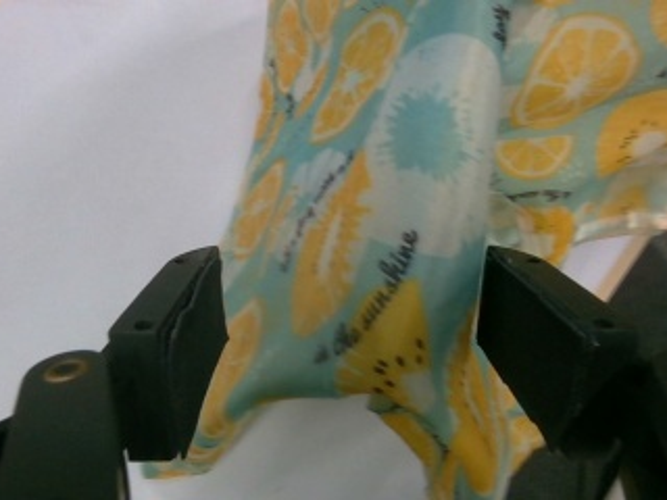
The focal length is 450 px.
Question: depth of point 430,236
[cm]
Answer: 9 centimetres

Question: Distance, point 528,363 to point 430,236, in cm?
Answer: 3 centimetres

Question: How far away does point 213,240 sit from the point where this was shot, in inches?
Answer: 13 inches

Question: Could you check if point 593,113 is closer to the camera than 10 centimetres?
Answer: no

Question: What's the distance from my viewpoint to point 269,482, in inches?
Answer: 12 inches

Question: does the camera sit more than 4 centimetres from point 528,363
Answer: yes

